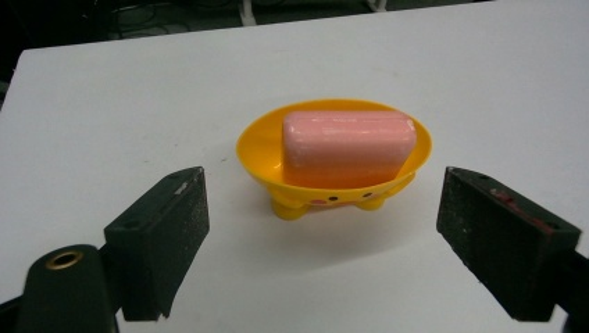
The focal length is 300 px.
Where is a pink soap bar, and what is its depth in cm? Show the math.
Pixel: (349, 147)
Edge pixels: (284, 149), (411, 149)
Size in pixels = 411 - 284 = 127 px
Physical size ≈ 7.4 cm
Depth = focal length · physical size / size in pixels = 300 · 7.4 / 127 = 17.5 cm
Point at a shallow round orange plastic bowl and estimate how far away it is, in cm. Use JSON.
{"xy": [260, 139], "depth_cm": 20.5}
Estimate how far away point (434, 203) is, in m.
0.237
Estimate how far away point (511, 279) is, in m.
0.071
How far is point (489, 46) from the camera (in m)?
0.372
